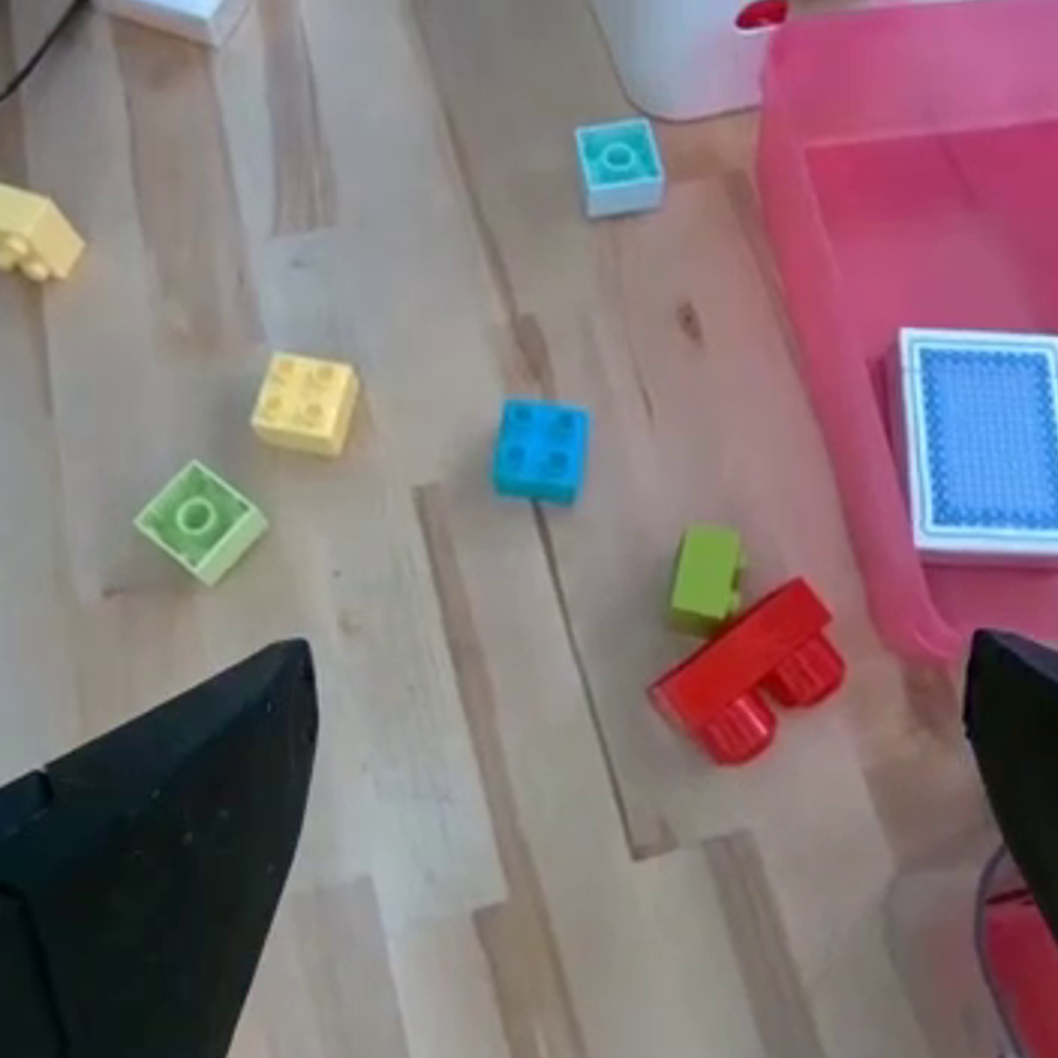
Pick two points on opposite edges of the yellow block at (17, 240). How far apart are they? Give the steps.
Actual span: about 3.3 cm
Opposite edges: (8, 268), (34, 194)
Apparent span = sqrt((34 - 8)^2 + (268 - 194)^2) = 78 px
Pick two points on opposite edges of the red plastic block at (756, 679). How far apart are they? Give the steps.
Actual span: about 6.0 cm
Opposite edges: (690, 732), (827, 624)
Apparent span = sqrt((827 - 690)^2 + (732 - 624)^2) = 174 px
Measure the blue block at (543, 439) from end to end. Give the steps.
Actual span: about 3.5 cm
Opposite edges: (534, 497), (549, 405)
Apparent span = sqrt((549 - 534)^2 + (497 - 405)^2) = 93 px
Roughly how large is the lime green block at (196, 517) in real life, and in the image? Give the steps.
Actual span: about 3.7 cm
Opposite edges: (163, 490), (240, 554)
Apparent span = sqrt((240 - 163)^2 + (554 - 490)^2) = 100 px
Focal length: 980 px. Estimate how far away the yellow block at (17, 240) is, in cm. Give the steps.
Depth = focal length * actual span / apparent span = 980 * 3.3 / 78 = 41.5 cm
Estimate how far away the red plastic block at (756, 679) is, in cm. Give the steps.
Depth = focal length * actual span / apparent span = 980 * 6.0 / 174 = 33.8 cm
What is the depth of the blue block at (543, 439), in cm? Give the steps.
Depth = focal length * actual span / apparent span = 980 * 3.5 / 93 = 36.9 cm
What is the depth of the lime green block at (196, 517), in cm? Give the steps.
Depth = focal length * actual span / apparent span = 980 * 3.7 / 100 = 36.3 cm
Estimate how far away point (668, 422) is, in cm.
39.2
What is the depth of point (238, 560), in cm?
37.0
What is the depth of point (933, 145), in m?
0.44
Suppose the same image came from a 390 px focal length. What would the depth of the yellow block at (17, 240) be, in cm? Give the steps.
Depth = focal length * actual span / apparent span = 390 * 3.3 / 78 = 16.5 cm
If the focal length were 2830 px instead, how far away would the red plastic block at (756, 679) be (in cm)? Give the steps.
Depth = focal length * actual span / apparent span = 2830 * 6.0 / 174 = 97.6 cm
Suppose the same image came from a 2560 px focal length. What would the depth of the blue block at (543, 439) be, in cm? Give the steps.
Depth = focal length * actual span / apparent span = 2560 * 3.5 / 93 = 96.3 cm
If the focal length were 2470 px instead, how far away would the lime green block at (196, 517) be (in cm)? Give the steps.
Depth = focal length * actual span / apparent span = 2470 * 3.7 / 100 = 91.4 cm
